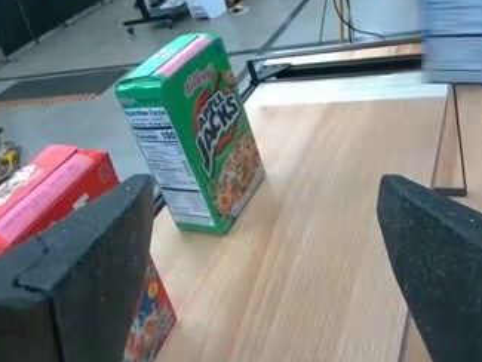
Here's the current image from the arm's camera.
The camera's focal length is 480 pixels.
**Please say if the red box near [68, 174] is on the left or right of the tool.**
left

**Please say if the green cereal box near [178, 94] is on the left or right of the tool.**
left

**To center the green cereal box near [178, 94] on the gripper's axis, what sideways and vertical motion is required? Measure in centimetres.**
3.8 left, then 3.6 down

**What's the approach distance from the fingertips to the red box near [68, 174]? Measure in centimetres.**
9.6

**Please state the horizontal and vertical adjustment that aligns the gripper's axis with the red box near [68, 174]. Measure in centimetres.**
8.0 left, then 4.5 down

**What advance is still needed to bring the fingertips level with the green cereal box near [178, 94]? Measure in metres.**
0.184

